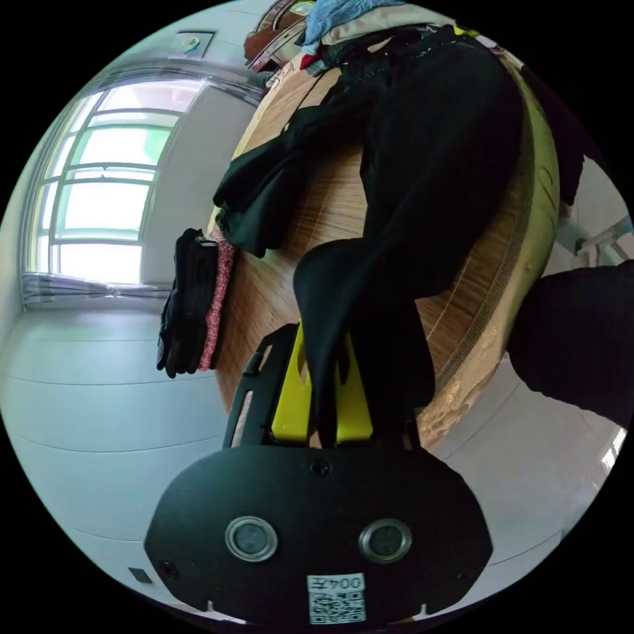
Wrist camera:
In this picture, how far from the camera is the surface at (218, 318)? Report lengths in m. 1.036
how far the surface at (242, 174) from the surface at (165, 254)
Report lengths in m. 3.214
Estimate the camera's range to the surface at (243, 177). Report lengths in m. 0.530
